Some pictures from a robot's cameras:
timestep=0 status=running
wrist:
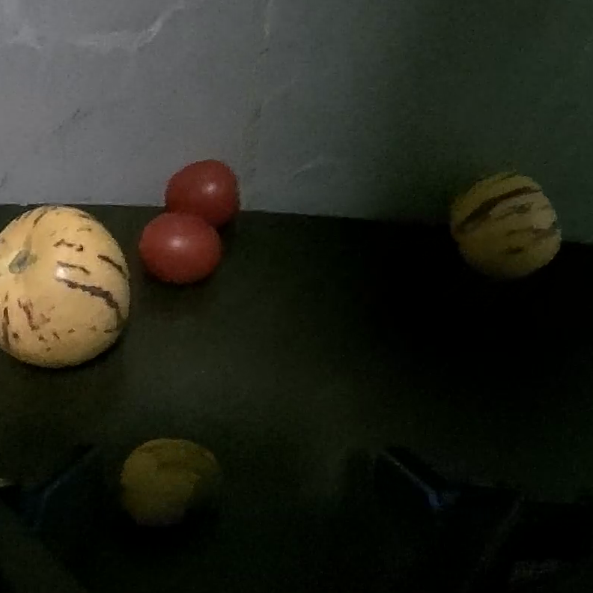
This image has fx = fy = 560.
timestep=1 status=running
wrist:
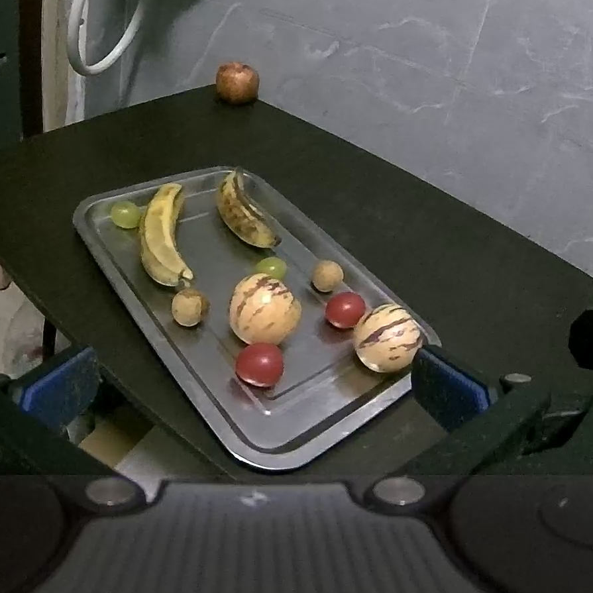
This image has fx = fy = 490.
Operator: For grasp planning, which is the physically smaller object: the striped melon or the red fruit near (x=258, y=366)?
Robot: The red fruit
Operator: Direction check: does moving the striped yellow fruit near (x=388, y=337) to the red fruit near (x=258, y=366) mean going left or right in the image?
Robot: Left
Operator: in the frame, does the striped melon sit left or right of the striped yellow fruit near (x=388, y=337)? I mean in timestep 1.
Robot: Left
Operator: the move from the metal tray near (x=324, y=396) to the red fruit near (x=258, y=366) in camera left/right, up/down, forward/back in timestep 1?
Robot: Left 4.8 centimetres / up 2.8 centimetres / back 1.5 centimetres
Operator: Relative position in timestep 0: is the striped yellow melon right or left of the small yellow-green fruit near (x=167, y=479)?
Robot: Left
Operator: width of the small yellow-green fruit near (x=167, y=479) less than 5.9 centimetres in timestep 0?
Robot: Yep
